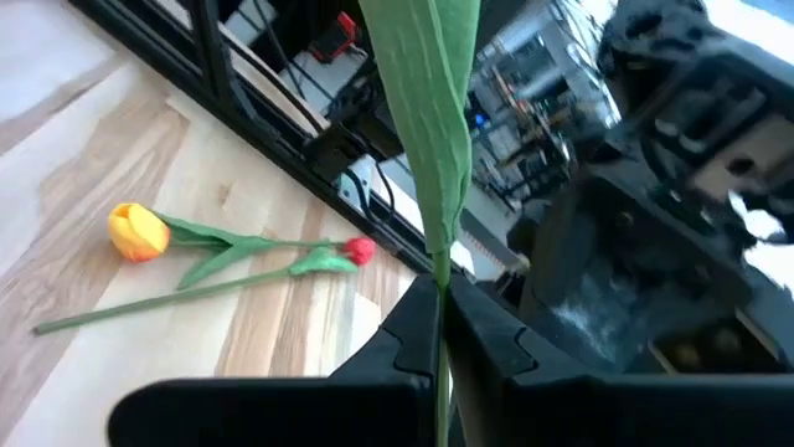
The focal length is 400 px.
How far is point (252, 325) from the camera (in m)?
0.336
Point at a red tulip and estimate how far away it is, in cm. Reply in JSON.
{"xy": [360, 247], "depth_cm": 48.3}
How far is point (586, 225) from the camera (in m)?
0.125
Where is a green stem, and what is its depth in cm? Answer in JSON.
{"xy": [202, 292], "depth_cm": 31.5}
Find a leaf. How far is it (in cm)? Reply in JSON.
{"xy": [252, 243], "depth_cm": 37.2}
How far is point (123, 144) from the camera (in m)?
0.326
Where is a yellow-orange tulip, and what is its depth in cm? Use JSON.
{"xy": [139, 230], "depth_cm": 26.3}
